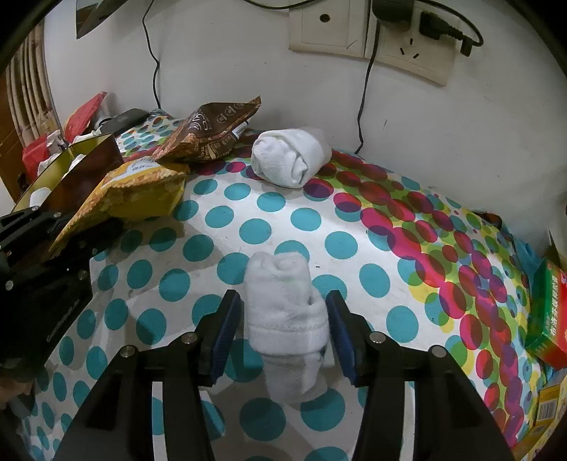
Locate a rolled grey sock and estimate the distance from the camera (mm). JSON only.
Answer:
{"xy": [284, 308], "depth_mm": 84}

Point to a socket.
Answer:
[408,45]

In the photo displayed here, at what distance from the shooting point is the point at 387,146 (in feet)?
0.689

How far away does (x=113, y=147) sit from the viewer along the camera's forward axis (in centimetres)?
20.1

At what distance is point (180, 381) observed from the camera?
0.170ft

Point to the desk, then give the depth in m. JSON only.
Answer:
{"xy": [357, 244], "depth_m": 0.155}

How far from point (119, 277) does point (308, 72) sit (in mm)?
274

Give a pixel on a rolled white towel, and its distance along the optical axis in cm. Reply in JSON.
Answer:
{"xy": [290, 156], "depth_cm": 16.5}

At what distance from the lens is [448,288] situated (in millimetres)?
129

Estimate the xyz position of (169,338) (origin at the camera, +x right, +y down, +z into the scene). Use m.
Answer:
(-0.069, 0.059, 0.110)

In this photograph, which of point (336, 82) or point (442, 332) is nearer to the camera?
point (442, 332)

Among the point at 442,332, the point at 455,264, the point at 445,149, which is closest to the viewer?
the point at 442,332

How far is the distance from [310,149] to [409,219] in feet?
0.353

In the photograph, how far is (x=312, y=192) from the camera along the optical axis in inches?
7.52

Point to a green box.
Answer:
[546,319]

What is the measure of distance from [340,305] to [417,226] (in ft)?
0.401

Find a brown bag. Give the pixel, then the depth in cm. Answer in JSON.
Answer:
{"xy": [209, 131], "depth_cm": 19.4}

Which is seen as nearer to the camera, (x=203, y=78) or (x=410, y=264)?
(x=410, y=264)

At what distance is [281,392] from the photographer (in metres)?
0.078

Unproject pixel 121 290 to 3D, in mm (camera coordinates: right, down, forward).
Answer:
(-121, 37, 128)

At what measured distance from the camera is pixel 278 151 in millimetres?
161

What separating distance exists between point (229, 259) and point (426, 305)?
14.2cm

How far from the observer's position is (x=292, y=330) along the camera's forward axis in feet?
0.266
